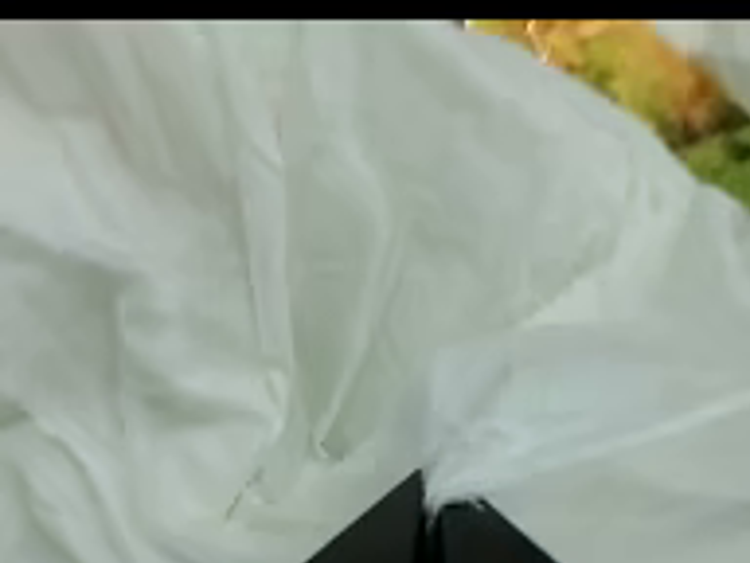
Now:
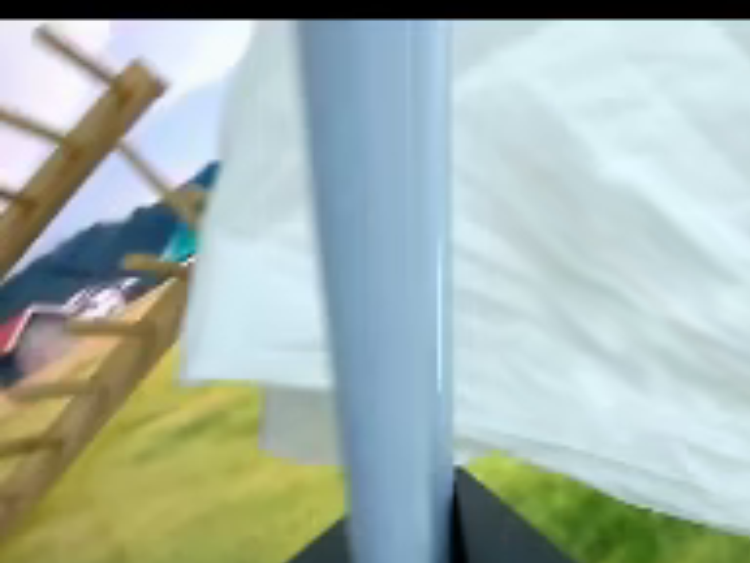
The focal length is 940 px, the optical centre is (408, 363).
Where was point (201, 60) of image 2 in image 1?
out of view
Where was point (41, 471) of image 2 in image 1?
out of view
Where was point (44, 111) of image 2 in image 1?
out of view
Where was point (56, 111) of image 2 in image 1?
out of view
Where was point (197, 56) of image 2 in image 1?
out of view
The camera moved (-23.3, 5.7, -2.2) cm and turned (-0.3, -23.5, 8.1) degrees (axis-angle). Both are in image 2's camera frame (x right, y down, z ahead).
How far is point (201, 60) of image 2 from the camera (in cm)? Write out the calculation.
In image 1: out of view, so can't triangulate
Depth by eye ≈ 48.0 cm
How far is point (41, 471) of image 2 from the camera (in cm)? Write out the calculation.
In image 1: out of view, so can't triangulate
Depth by eye ≈ 50.8 cm
